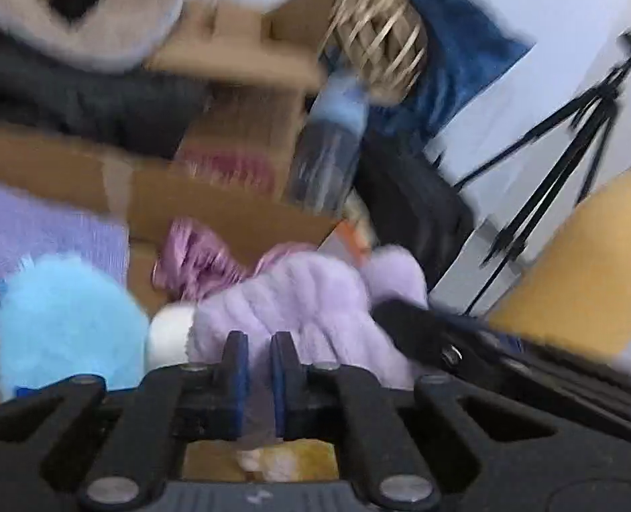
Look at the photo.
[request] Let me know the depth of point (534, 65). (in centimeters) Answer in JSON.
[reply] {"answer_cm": 108.7}
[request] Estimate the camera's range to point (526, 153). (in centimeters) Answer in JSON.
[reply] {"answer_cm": 125.0}
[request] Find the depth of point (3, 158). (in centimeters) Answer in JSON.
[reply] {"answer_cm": 25.7}
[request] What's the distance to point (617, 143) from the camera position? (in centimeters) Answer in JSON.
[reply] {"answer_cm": 166.2}
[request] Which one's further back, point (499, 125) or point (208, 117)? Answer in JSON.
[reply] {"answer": "point (499, 125)"}
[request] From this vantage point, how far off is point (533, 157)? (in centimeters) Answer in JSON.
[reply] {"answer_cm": 125.2}
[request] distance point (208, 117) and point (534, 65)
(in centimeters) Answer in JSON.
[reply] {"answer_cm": 94.1}
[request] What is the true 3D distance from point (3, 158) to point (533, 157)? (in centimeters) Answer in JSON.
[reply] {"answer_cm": 128.1}
